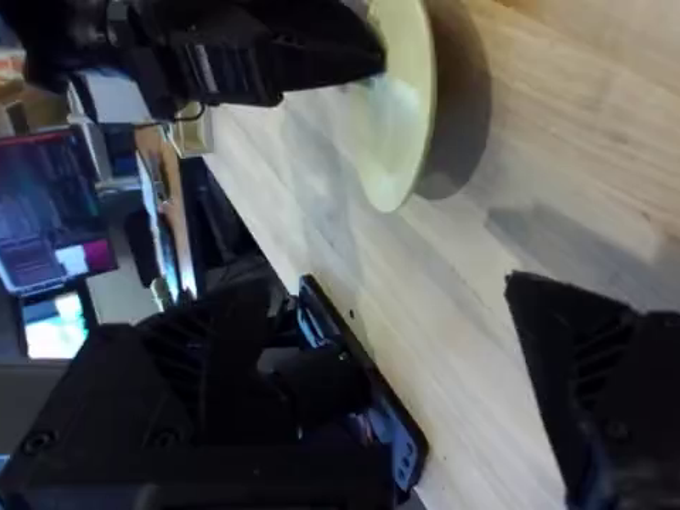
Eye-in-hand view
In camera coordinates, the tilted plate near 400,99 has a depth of 268 millimeters.
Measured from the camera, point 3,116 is 2496 millimeters away.
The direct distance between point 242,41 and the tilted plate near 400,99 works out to 83 millimeters.
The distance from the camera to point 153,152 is 1585 millimeters.
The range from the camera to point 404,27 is 247 millimeters.
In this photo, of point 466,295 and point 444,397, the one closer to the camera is point 466,295.
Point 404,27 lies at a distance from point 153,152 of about 1471 millimeters.
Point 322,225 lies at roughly 441 millimeters from the camera.
